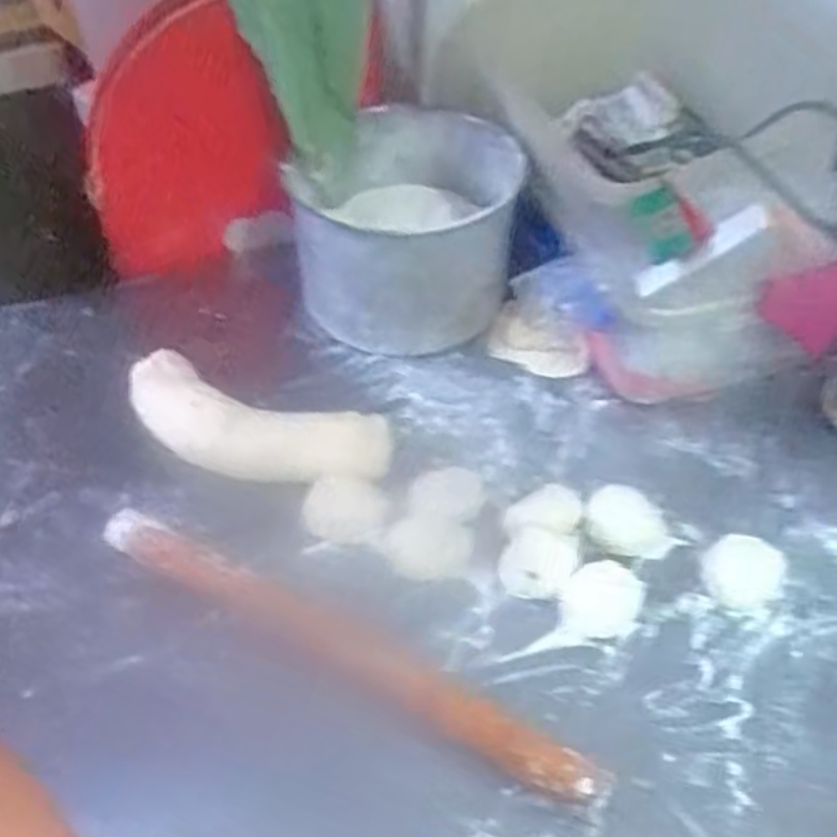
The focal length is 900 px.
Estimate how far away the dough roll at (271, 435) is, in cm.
77.0
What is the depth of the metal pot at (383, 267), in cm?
84.9
